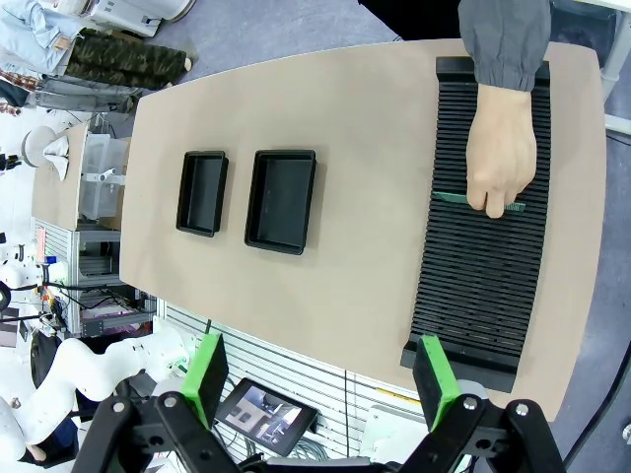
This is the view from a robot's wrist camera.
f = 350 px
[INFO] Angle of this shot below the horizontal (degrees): 59
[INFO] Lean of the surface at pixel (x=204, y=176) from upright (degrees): 89
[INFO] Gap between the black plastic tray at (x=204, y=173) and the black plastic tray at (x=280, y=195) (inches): 3.4
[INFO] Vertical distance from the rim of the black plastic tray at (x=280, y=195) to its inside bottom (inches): 1.1
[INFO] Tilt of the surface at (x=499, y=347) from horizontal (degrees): 3
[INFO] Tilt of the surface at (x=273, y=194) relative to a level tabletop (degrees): 2
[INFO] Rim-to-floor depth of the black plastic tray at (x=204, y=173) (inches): 1.1
